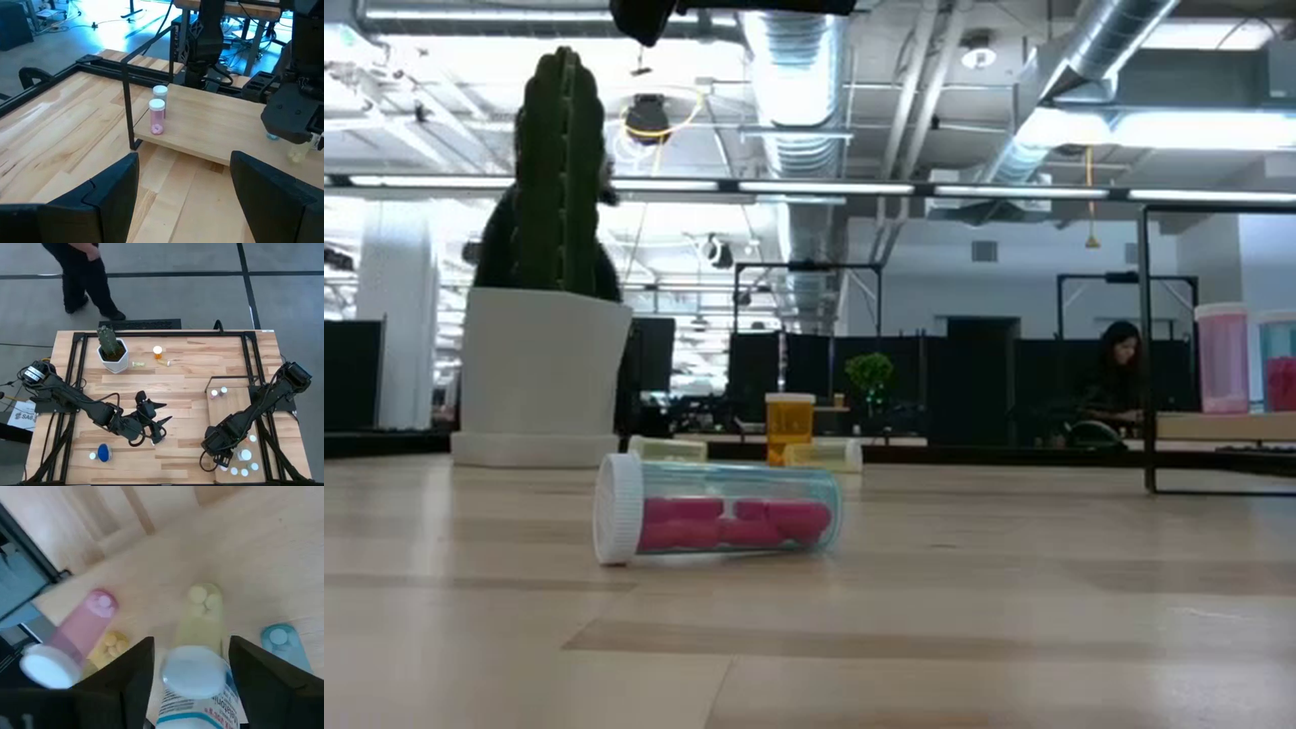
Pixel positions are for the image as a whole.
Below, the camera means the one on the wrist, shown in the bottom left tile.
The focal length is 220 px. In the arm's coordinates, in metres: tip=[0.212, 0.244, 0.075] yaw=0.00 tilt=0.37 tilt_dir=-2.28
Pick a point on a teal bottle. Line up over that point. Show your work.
Teal bottle: at (283, 643)
Going straight down, the gripper lands at: (193, 647)
Gap right in the image ≈ 0.050 m
Gap up in the image ≈ -0.013 m
Image right, in the arm's axes = (cos(yaw), sin(yaw)) = (cos(0.00), sin(0.00)) = (1.000, 0.000)
Image up, in the arm's axes = (-sin(yaw), cos(yaw)) = (0.000, 1.000)
Move = gap right × image right + gap up × image up = 0.050 × (1.000, 0.000) + (-0.013) × (0.000, 1.000) = (0.050, -0.013) m
Target = tip + move = (0.212, 0.244) + (0.050, -0.013) = (0.262, 0.231) m
Distance to move = √(0.050² + (-0.013)²) = 0.052 m
Lined up already (within 0.02 m)? 0.052 ≥ 0.02, so no
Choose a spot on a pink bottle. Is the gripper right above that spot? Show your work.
Pink bottle: at (80, 632)
Going straight down, the gripper lands at: (193, 647)
Gap right in the image ≈ -0.063 m
Gap up in the image ≈ -0.003 m
Image right, in the arm's axes = (cos(yaw), sin(yaw)) = (cos(0.00), sin(0.00)) = (1.000, 0.000)
Image up, in the arm's axes = (-sin(yaw), cos(yaw)) = (0.000, 1.000)
Move = gap right × image right + gap up × image up = -0.063 × (1.000, 0.000) + (-0.003) × (0.000, 1.000) = (-0.063, -0.003) m
Target = tip + move = (0.212, 0.244) + (-0.063, -0.003) = (0.149, 0.241) m
Distance to move = √((-0.063)² + (-0.003)²) = 0.063 m
Lined up (within 0.02 m)? 0.063 ≥ 0.02, so no
